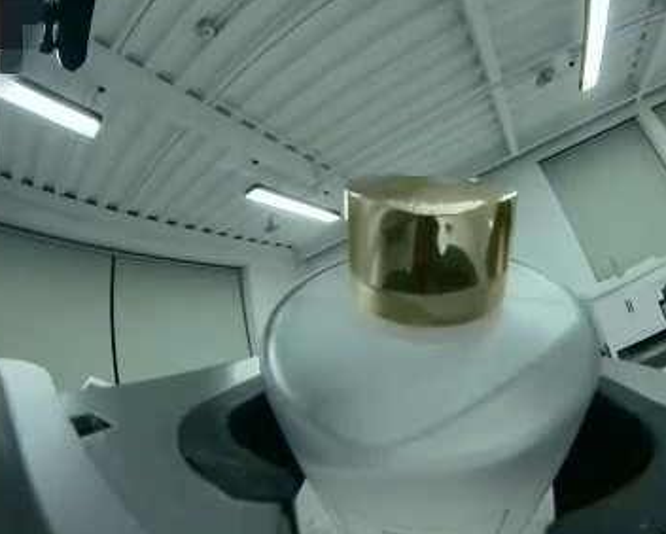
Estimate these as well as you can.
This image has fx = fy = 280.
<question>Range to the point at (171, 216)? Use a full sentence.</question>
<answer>The distance between the camera and the point at (171, 216) comes out to 3.47 metres.</answer>
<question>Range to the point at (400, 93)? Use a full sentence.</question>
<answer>The distance between the camera and the point at (400, 93) comes out to 2.11 metres.</answer>
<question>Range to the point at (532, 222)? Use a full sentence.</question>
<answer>The distance between the camera and the point at (532, 222) comes out to 2.87 metres.</answer>
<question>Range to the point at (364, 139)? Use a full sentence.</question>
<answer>The distance between the camera and the point at (364, 139) comes out to 2.67 metres.</answer>
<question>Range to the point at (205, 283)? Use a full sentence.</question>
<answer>The distance between the camera and the point at (205, 283) comes out to 4.07 metres.</answer>
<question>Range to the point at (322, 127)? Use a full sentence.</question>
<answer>The distance between the camera and the point at (322, 127) comes out to 2.44 metres.</answer>
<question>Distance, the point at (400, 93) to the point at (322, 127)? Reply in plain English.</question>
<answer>Straight-line distance, the point at (400, 93) to the point at (322, 127): 0.77 metres.</answer>
